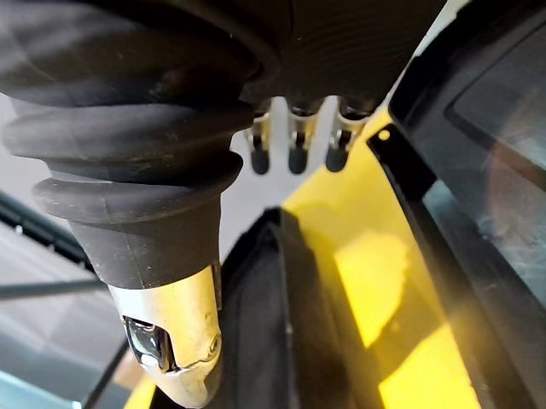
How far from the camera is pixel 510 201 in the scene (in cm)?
9.9

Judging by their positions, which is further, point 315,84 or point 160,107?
point 315,84

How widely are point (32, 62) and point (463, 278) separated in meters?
0.143

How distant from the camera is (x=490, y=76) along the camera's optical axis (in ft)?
0.397

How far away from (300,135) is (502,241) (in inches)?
4.03

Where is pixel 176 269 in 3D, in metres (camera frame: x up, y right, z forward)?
(-0.015, -0.024, 0.067)

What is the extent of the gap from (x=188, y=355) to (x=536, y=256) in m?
0.122

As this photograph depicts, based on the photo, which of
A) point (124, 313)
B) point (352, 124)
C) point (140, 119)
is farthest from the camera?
point (352, 124)

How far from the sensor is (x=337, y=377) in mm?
136

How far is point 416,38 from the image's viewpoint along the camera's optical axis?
6.8 centimetres

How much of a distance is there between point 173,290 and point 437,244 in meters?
0.116

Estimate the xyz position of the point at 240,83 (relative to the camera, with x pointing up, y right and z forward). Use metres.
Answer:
(0.030, -0.006, 0.058)

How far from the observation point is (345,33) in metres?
0.064

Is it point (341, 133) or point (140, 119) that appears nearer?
point (140, 119)

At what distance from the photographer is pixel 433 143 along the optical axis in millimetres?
135

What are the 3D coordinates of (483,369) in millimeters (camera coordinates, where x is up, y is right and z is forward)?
(-53, 74, 86)

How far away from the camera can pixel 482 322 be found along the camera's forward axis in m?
0.093

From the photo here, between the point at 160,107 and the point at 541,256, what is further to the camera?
the point at 541,256

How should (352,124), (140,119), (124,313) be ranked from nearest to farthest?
(140,119), (124,313), (352,124)

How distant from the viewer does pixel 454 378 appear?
0.100 m

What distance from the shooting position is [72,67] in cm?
4.0

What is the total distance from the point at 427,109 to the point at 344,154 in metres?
0.052

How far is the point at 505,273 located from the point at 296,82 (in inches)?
4.03
